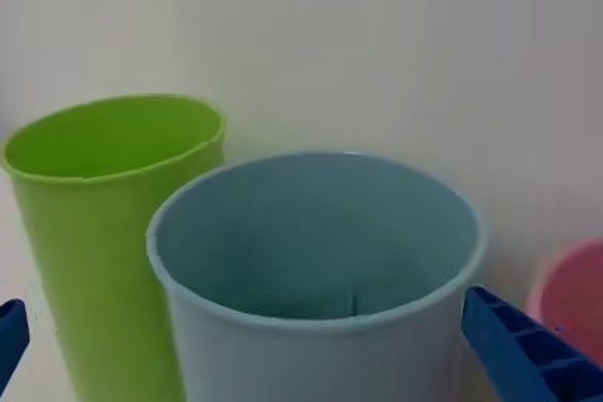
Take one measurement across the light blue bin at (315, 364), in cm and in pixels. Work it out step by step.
Actual size ~ 13.1 cm
Opposite edges: (185, 383), (458, 383)
Apparent size = 458 - 185 = 273 px
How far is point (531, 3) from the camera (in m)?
0.298
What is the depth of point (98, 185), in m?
0.357
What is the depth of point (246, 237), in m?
0.369
